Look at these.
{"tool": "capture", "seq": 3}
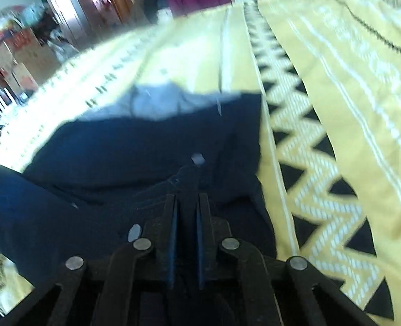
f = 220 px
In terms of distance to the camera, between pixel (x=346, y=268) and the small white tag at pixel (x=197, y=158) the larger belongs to the small white tag at pixel (x=197, y=158).
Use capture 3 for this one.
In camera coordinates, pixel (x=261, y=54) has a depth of 0.516 m.
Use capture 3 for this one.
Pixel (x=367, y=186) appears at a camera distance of 0.217 m.
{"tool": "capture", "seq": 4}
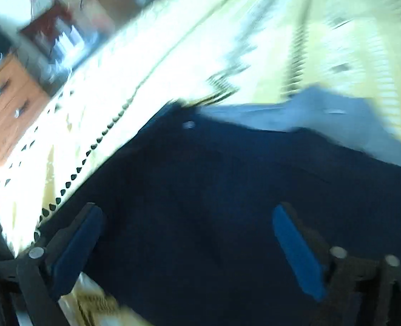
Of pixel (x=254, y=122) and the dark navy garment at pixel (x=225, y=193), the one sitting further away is pixel (x=254, y=122).
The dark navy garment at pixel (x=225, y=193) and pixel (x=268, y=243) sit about 0.079 m from each other.
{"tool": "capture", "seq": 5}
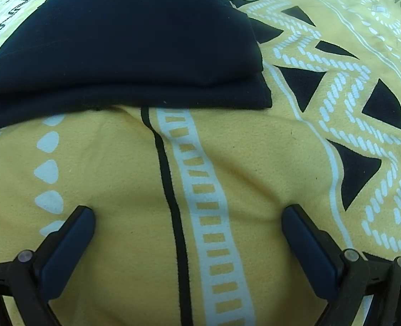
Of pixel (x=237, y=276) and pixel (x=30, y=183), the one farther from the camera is pixel (x=30, y=183).
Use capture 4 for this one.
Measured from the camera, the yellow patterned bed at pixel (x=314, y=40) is 0.387 m away.
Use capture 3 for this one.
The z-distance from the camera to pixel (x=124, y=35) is 1.223 m.
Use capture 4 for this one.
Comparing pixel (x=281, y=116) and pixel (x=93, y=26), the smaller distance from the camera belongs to pixel (x=281, y=116).
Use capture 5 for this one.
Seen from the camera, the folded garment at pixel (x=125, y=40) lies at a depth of 0.124 m.
